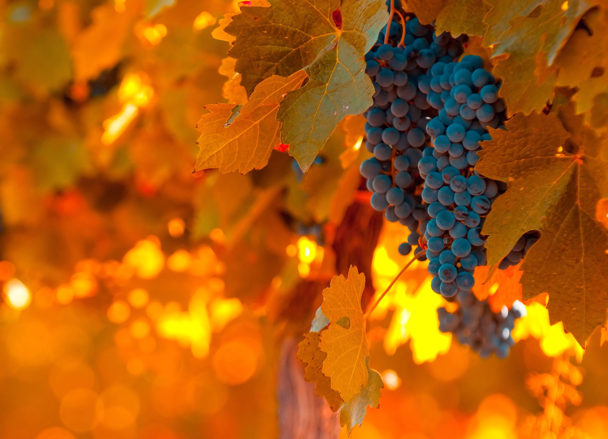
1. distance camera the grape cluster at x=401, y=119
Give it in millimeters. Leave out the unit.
536
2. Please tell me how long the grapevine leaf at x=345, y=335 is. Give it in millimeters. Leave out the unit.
82
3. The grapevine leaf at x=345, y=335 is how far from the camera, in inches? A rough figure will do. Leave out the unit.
19
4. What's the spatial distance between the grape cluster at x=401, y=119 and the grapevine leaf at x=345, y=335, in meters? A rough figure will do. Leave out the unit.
0.15
